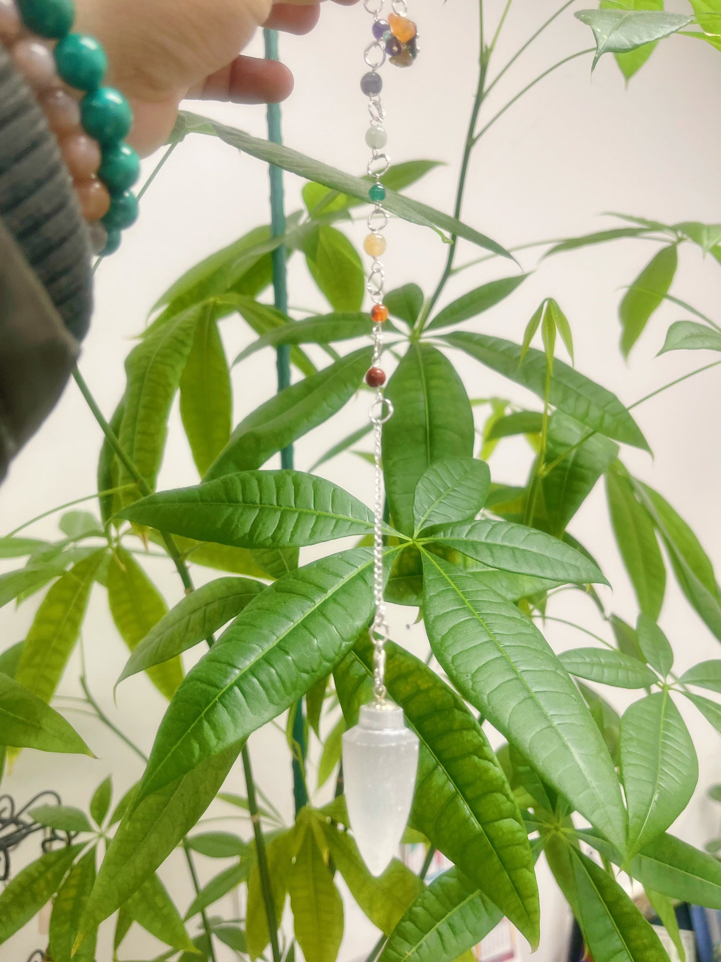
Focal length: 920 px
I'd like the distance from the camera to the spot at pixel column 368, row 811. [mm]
It's roughly 242 mm from the lens.
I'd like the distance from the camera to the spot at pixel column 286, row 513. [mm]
It's roughly 259 mm from the lens.
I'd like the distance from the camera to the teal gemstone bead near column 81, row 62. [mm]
It's roughly 209 mm from the lens.
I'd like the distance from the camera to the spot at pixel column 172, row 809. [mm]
It's roughly 266 mm from the lens.
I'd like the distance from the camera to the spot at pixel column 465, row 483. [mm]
It's roughly 277 mm from the lens.
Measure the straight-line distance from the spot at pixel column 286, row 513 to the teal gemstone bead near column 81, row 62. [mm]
The distance is about 123 mm.
